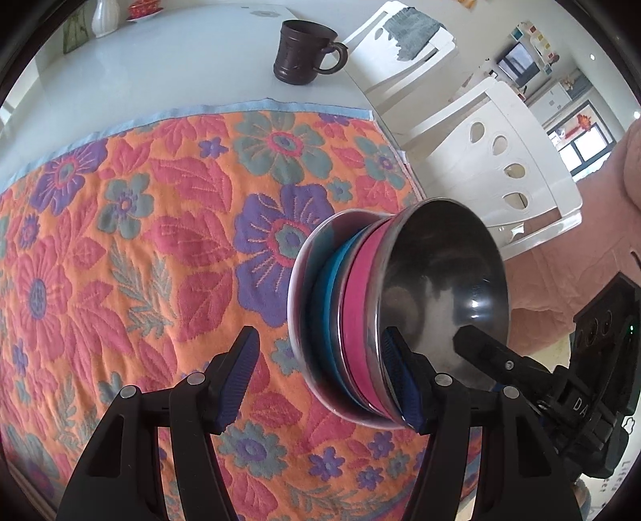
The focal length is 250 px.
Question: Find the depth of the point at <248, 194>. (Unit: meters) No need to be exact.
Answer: About 0.19 m

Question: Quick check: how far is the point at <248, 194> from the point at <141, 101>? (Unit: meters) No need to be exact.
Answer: About 0.22 m

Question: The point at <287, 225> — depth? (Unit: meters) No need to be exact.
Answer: About 0.20 m

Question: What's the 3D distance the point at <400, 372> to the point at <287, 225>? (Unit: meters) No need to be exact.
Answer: About 0.14 m

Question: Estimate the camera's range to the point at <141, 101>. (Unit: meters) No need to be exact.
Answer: About 0.20 m

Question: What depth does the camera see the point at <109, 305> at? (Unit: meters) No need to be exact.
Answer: About 0.13 m

